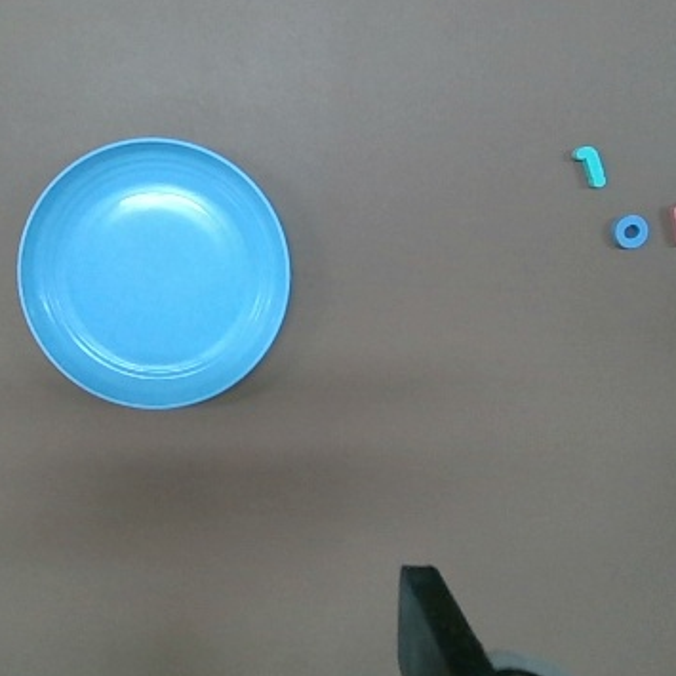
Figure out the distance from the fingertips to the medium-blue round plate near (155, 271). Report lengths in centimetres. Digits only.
40.1

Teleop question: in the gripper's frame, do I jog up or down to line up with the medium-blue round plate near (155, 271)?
up

